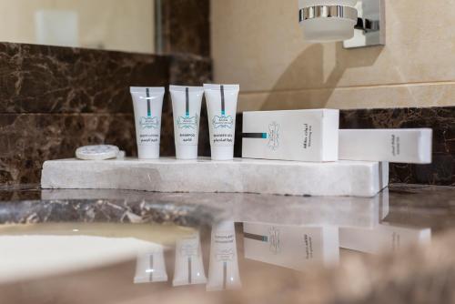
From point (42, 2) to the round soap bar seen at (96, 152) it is 23.9 cm.
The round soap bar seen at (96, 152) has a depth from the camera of 103.6 cm.
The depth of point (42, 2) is 113.6 cm.
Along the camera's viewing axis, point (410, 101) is 104.2 cm out.
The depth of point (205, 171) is 98.3 cm.
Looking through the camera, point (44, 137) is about 112.3 cm away.
